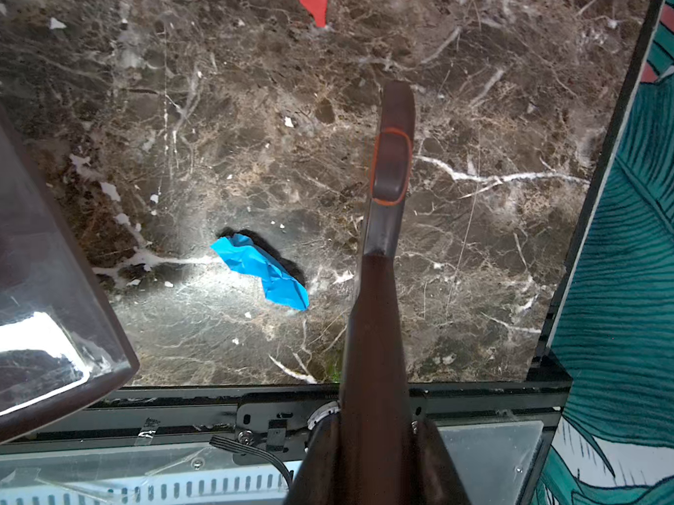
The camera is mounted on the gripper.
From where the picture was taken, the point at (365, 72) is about 0.26 metres away.
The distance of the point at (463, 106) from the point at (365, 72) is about 0.09 metres.
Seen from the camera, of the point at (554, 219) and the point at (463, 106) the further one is the point at (554, 219).
